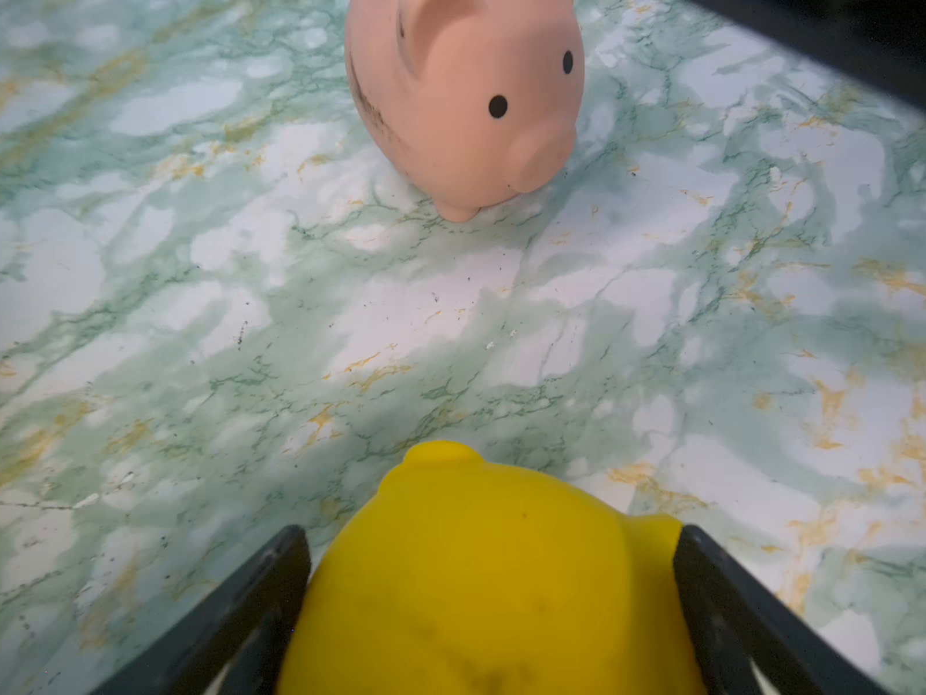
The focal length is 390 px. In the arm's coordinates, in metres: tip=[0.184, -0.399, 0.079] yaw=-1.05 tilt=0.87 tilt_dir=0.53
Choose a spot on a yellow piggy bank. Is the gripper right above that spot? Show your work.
Yellow piggy bank: pixel (487, 588)
Going straight down, the gripper lands at: (483, 548)
Offset right in the picture ≈ 0.001 m
Offset up in the picture ≈ -0.005 m
Picture right, in the arm's axes = (cos(yaw), sin(yaw)) = (cos(-1.05), sin(-1.05)) = (0.498, -0.867)
Picture up, in the arm's axes = (-sin(yaw), cos(yaw)) = (0.867, 0.498)
Move = offset right × picture right + offset up × picture up = 0.001 × (0.498, -0.867) + (-0.005) × (0.867, 0.498) = (-0.004, -0.003) m
Target = tip + move = (0.184, -0.399) + (-0.004, -0.003) = (0.180, -0.402) m
Length of the move = √((-0.004)² + (-0.003)²) = 0.005 m
Lined up (within 0.02 m)? 0.005 < 0.02, so yes
